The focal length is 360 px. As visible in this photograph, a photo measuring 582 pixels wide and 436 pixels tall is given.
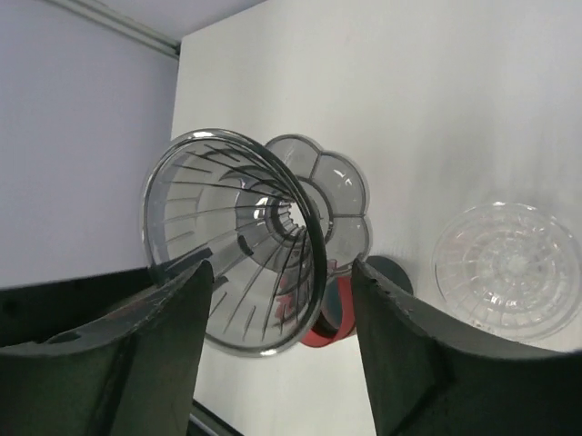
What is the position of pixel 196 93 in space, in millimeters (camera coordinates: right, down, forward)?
(-186, -253, 701)

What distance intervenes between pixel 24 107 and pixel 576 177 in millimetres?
804

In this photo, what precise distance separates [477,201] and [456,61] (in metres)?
0.154

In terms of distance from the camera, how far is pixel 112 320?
0.085m

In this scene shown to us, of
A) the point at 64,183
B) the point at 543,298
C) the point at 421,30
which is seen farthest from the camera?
the point at 64,183

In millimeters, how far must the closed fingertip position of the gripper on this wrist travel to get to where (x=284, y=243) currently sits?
68

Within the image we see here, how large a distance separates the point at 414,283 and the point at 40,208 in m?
0.663

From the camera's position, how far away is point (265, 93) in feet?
1.871

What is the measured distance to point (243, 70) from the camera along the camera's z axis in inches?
24.11

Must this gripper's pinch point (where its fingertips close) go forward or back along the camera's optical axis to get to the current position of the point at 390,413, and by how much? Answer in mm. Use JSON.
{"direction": "back", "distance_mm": 52}

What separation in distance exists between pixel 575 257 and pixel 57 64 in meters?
0.830

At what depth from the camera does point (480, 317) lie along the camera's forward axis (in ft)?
1.142

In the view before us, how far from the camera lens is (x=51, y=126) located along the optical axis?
65.7cm

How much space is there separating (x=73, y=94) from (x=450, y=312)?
745 millimetres

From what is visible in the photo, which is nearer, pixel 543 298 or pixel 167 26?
pixel 543 298

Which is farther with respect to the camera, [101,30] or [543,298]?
[101,30]

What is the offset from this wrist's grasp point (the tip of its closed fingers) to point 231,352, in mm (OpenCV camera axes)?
(-25, 44, 23)

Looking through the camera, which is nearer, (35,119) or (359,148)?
(359,148)

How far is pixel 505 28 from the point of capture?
13.77 inches

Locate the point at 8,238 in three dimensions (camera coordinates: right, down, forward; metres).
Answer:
(-0.501, 0.031, 0.624)

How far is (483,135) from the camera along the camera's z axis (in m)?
0.357

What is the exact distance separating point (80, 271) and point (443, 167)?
2.291 feet

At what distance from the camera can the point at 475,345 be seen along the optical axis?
0.226ft

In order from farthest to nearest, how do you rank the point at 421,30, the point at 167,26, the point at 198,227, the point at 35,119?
the point at 167,26, the point at 35,119, the point at 421,30, the point at 198,227

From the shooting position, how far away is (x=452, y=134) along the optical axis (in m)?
0.377

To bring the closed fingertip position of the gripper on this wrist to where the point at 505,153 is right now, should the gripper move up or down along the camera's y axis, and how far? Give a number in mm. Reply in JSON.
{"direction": "up", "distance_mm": 86}

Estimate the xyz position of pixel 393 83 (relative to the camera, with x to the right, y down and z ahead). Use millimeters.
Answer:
(123, -166, 426)
